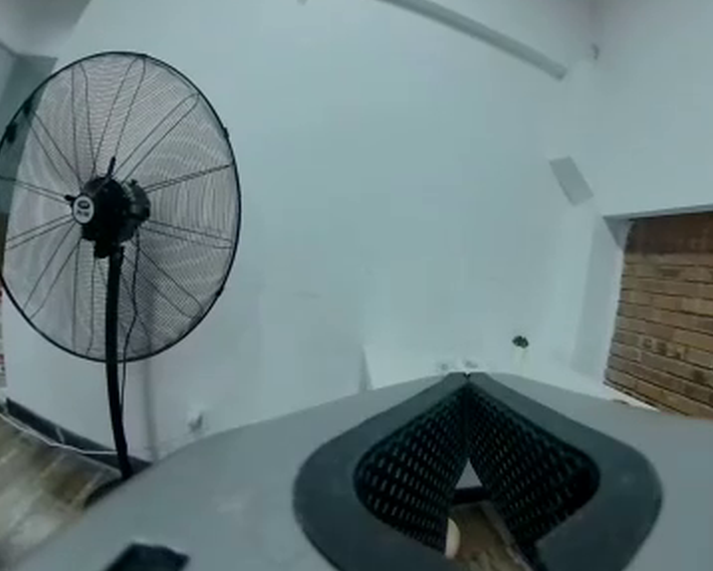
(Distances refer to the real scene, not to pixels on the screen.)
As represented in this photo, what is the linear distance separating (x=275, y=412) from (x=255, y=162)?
842 millimetres

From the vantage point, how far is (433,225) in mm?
1036

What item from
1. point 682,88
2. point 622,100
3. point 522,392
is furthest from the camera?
point 622,100

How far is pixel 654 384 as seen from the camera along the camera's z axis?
28.71 inches

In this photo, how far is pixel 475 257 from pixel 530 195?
0.367m

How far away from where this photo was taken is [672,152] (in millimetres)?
571

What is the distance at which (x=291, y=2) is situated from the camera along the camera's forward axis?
0.885 metres

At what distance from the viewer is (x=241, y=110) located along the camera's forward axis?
948 millimetres

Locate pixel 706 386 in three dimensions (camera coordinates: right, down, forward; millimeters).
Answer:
(1025, 398, 527)

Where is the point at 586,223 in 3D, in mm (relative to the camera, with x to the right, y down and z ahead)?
(916, -228, 956)

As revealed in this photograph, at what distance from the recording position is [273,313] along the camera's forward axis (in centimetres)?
104.3

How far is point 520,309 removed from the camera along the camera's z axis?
109.0 centimetres

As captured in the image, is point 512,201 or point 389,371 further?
point 512,201

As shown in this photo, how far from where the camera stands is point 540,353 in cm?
111.4

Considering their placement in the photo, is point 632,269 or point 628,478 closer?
point 628,478

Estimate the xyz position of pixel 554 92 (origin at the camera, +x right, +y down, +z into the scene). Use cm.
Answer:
(85.5, -87.8, 97.3)

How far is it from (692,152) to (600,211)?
0.437 meters

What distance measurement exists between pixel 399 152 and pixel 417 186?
0.455 ft

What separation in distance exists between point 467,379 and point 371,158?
1007 millimetres

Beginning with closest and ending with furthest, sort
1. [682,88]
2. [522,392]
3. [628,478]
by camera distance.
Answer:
[628,478], [522,392], [682,88]

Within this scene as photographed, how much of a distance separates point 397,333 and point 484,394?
0.994 m

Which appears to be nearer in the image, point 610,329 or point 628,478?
point 628,478

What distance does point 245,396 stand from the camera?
1070 mm
